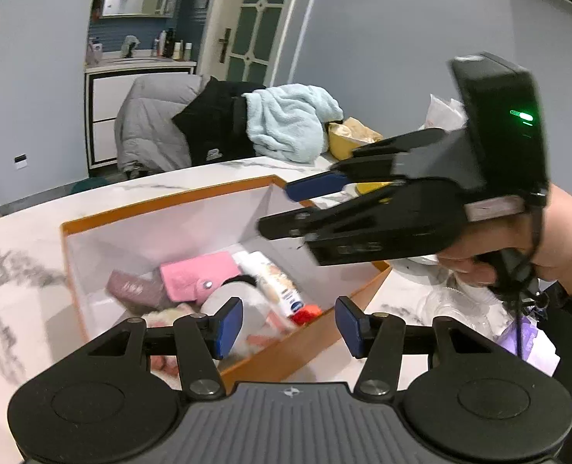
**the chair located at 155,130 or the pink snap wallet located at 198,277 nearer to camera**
The pink snap wallet

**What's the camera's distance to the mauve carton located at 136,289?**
Approximately 24 cm

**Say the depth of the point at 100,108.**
Approximately 143 cm

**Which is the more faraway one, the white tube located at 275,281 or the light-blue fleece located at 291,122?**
The light-blue fleece

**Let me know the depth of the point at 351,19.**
Approximately 89 cm

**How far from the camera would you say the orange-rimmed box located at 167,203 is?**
Approximately 32 cm

